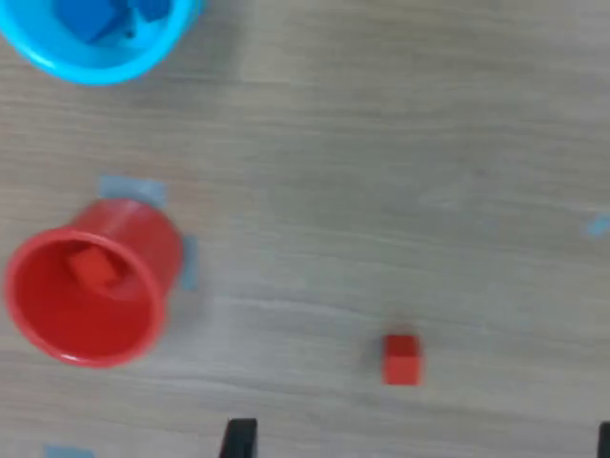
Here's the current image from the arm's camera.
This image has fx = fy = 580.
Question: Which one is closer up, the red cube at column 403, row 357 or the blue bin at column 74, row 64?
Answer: The blue bin

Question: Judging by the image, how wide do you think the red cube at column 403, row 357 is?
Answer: 2.5cm

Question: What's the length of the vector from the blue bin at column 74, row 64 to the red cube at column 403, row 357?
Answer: 27.3cm

